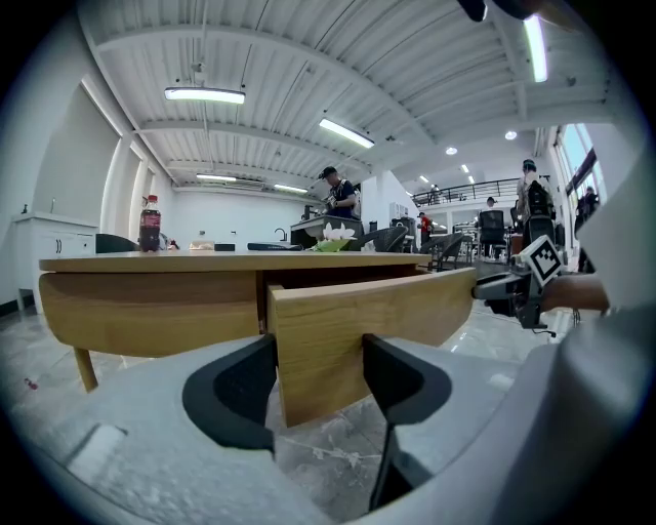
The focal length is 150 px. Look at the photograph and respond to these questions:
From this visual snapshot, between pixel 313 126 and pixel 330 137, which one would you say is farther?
pixel 330 137

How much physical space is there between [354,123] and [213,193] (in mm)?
4458

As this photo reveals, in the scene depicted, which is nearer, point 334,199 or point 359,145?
point 334,199

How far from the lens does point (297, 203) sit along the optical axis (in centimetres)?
534.2

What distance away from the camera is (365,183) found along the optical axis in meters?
4.46

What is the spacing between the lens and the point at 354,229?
1484mm

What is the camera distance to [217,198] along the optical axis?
417.0 centimetres

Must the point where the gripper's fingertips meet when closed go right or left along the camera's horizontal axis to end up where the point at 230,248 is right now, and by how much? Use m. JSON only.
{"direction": "left", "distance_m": 0.250}

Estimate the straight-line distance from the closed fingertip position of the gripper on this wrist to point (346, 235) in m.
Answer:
0.33

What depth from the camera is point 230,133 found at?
2.19m

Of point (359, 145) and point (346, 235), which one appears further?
point (359, 145)

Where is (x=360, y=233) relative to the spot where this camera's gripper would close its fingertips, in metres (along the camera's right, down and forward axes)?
(0.360, -0.342, 1.427)

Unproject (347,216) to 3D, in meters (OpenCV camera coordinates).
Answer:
(0.312, -0.584, 1.962)

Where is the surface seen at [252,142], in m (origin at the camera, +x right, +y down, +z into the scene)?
(-1.625, -2.739, 2.847)

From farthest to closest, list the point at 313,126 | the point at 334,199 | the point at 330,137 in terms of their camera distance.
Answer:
the point at 330,137 → the point at 313,126 → the point at 334,199

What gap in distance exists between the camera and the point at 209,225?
162.49 inches

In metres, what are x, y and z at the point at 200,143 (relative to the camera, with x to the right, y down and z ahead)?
(-2.843, -2.740, 2.474)

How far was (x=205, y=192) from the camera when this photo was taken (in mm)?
3972

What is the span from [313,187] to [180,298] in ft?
19.07

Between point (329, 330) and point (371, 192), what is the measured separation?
16.486 feet

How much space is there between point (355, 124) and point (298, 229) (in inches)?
98.27

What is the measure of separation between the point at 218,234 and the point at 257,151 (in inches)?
107.03

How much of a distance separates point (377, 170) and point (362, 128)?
146.3 cm

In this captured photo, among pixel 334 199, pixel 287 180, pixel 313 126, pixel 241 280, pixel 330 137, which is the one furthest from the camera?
pixel 287 180

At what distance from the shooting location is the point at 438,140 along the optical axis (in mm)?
2265

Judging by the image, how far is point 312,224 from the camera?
1.49 m
